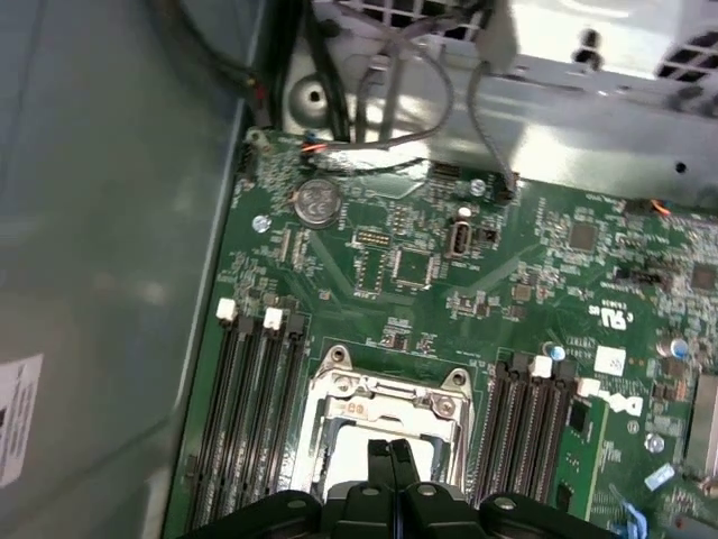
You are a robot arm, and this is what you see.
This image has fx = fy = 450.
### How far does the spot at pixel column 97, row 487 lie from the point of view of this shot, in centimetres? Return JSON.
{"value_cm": 14.2}

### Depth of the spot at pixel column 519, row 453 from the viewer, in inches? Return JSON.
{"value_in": 7.7}

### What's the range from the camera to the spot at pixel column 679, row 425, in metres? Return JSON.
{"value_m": 0.200}

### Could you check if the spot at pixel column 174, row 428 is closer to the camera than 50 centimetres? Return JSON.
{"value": true}

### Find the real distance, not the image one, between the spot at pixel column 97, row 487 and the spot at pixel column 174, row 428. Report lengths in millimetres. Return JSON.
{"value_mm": 55}

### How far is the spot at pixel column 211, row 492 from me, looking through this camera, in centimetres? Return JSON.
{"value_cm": 19.9}

